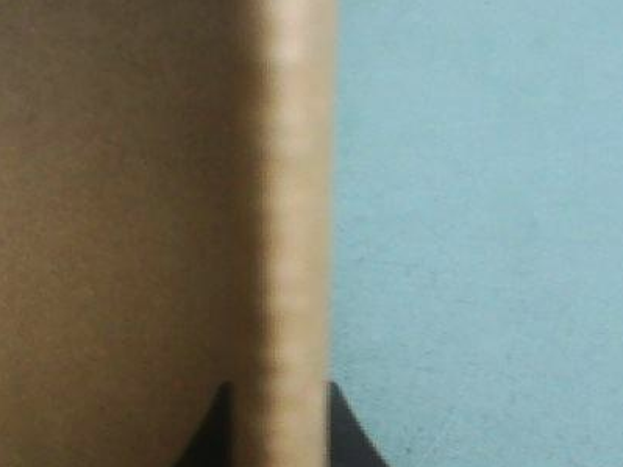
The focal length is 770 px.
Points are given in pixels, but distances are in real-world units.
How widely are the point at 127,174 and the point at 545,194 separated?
23.9 centimetres

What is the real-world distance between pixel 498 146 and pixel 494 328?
3.19 inches

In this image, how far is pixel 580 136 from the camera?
35.0cm

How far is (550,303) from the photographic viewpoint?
1.087ft

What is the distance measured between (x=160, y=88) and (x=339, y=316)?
19.5 centimetres

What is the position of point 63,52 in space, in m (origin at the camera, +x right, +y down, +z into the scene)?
(-0.046, -0.034, 0.141)

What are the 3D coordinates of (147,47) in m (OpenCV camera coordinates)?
(-0.030, -0.034, 0.142)

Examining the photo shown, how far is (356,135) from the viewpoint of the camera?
0.345 meters

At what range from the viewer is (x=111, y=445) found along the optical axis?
158 mm

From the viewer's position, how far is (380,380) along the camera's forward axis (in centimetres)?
32.0

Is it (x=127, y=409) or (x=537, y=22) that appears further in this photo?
(x=537, y=22)

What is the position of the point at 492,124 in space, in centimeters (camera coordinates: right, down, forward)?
(8.0, -4.9, 34.9)

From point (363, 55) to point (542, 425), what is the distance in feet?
0.581

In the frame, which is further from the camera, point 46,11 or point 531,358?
point 531,358

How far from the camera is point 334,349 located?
321 millimetres

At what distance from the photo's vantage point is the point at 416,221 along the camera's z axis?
337 mm

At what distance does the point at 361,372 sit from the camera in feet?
1.049

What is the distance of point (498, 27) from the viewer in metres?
0.361

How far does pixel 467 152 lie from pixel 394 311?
7.9 cm

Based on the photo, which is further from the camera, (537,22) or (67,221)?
(537,22)

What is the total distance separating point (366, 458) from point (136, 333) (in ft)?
0.238
